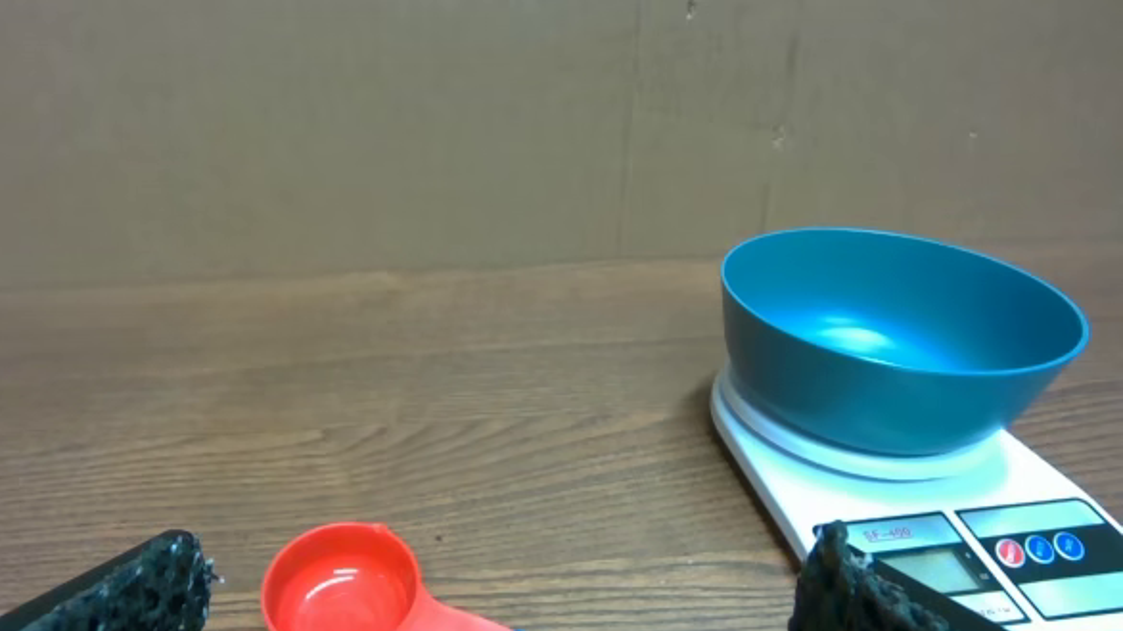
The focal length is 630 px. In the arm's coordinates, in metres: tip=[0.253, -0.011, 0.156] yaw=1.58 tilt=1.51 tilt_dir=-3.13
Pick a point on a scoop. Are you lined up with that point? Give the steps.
Scoop: pixel (349, 603)
Where the gripper would land if lowered vertically: below the image
Error right in the image: about -0.070 m
Error up in the image: about 0.113 m
Image right, in the arm's axes = (cos(yaw), sin(yaw)) = (cos(1.58), sin(1.58)) = (-0.009, 1.000)
Image up, in the arm's axes = (-sin(yaw), cos(yaw)) = (-1.000, -0.009)
Move = error right * image right + error up * image up = -0.070 * (-0.009, 1.000) + 0.113 * (-1.000, -0.009) = (-0.112, -0.071) m
Goal = tip + move = (0.253, -0.011) + (-0.112, -0.071) = (0.141, -0.082) m
Length of the move = sqrt((-0.112)^2 + (-0.071)^2) = 0.133 m
Lined up (within 0.02 m)? 0.133 >= 0.02, so no
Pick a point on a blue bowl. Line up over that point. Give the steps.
Blue bowl: pixel (903, 338)
Where the gripper would land if lowered vertically: below the image
Error right in the image: about 0.241 m
Error up in the image: about 0.268 m
Image right, in the arm's axes = (cos(yaw), sin(yaw)) = (cos(1.58), sin(1.58)) = (-0.009, 1.000)
Image up, in the arm's axes = (-sin(yaw), cos(yaw)) = (-1.000, -0.009)
Move = error right * image right + error up * image up = 0.241 * (-0.009, 1.000) + 0.268 * (-1.000, -0.009) = (-0.270, 0.239) m
Goal = tip + move = (0.253, -0.011) + (-0.270, 0.239) = (-0.017, 0.228) m
Length of the move = sqrt((-0.270)^2 + 0.239^2) = 0.361 m
Lined up before the move (within 0.02 m)? 0.361 >= 0.02, so no
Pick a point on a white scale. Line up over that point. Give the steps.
White scale: pixel (972, 516)
Where the gripper would land if lowered vertically: below the image
Error right in the image: about 0.218 m
Error up in the image: about 0.148 m
Image right, in the arm's axes = (cos(yaw), sin(yaw)) = (cos(1.58), sin(1.58)) = (-0.009, 1.000)
Image up, in the arm's axes = (-sin(yaw), cos(yaw)) = (-1.000, -0.009)
Move = error right * image right + error up * image up = 0.218 * (-0.009, 1.000) + 0.148 * (-1.000, -0.009) = (-0.150, 0.217) m
Goal = tip + move = (0.253, -0.011) + (-0.150, 0.217) = (0.103, 0.206) m
Length of the move = sqrt((-0.150)^2 + 0.217^2) = 0.264 m
Lined up before the move (within 0.02 m)? 0.264 >= 0.02, so no
